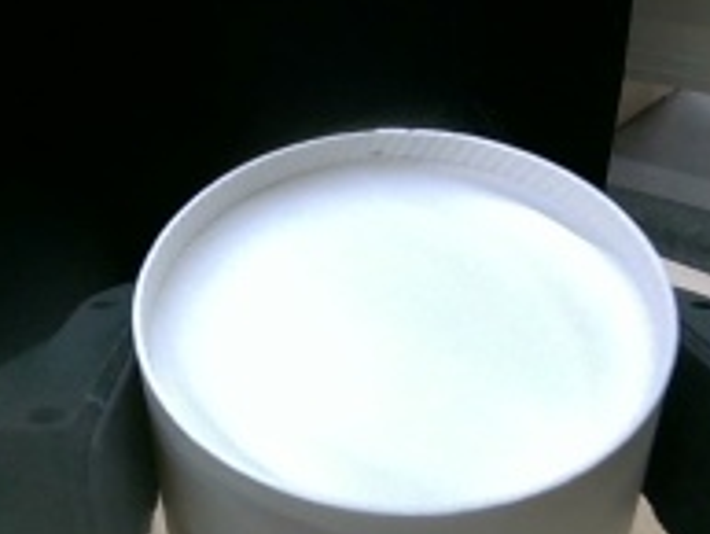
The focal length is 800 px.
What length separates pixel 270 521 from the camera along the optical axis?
0.068 metres

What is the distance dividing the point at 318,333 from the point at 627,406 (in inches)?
1.19

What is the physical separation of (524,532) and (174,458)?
0.032 meters

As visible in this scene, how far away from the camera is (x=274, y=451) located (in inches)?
2.83

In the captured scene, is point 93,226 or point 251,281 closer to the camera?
point 251,281

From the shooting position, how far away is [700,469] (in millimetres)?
84

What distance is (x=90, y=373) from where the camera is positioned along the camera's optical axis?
0.248 ft

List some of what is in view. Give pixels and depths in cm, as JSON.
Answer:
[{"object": "cup", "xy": [402, 454], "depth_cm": 7.2}]

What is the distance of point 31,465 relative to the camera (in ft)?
0.219

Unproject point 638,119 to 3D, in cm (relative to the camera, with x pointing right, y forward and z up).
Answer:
(75.9, 219.4, 39.6)

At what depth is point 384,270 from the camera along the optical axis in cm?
8.6

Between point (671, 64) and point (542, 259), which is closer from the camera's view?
point (542, 259)

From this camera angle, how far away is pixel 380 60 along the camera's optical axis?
0.879 m

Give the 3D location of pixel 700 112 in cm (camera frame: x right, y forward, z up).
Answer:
(91.8, 217.5, 41.1)

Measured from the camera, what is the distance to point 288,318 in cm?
8.2

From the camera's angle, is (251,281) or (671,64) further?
(671,64)

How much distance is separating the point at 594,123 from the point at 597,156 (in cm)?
6.7

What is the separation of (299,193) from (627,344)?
4.0cm
